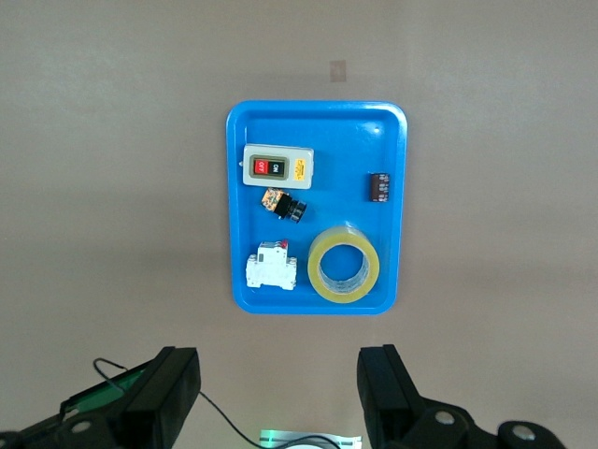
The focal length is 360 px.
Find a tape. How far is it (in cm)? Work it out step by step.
Position in the image: (348, 290)
Opposite edges: (343, 226), (343, 302)
Size in the image = 302 - 226 = 76 px
Actual size ≈ 11.8 cm
Depth = focal length * actual size / size in the image = 360 * 11.8 / 76 = 55.9 cm
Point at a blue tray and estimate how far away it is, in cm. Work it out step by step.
Position in the image: (356, 137)
Opposite edges: (314, 313), (317, 101)
Size in the image = sqrt((317 - 314)^2 + (313 - 101)^2) = 212 px
Actual size ≈ 32.8 cm
Depth = focal length * actual size / size in the image = 360 * 32.8 / 212 = 55.7 cm
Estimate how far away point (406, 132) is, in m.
0.525
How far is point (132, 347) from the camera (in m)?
0.645
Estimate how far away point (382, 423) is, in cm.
12.0
